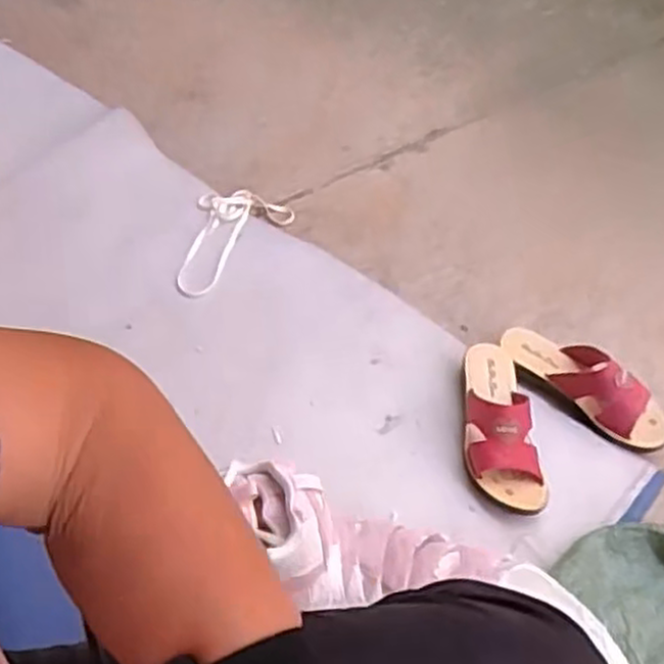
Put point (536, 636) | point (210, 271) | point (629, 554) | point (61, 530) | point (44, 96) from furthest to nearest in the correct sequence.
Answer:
point (44, 96) > point (210, 271) > point (629, 554) > point (536, 636) > point (61, 530)

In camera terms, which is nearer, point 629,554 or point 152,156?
point 629,554

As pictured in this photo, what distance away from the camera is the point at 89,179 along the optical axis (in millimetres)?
1290

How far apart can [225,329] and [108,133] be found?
0.467 m

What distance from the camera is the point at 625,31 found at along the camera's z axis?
1688 mm

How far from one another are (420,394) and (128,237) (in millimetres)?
545

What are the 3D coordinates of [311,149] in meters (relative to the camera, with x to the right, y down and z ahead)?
(-0.039, -0.323, 1.343)

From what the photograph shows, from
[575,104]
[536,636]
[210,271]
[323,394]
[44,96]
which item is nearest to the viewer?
[536,636]

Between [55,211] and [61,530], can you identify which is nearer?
[61,530]

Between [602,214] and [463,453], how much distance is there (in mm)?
569

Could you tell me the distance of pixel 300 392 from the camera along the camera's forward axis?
103.3cm

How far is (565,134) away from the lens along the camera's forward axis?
1468mm

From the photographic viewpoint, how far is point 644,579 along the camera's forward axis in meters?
0.911

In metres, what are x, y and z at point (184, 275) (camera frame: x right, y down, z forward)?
(-0.229, -0.088, 1.162)

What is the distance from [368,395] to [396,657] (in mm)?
661

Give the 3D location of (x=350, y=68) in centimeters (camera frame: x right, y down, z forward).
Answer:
(3.5, -51.4, 149.0)

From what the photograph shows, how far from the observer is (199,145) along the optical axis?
1.353 meters

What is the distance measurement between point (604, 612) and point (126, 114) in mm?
1042

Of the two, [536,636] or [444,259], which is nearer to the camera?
[536,636]

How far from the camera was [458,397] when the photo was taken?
1013mm

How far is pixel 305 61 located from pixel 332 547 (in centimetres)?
105.1

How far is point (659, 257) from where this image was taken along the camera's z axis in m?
1.254

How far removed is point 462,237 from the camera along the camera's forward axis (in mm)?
1220
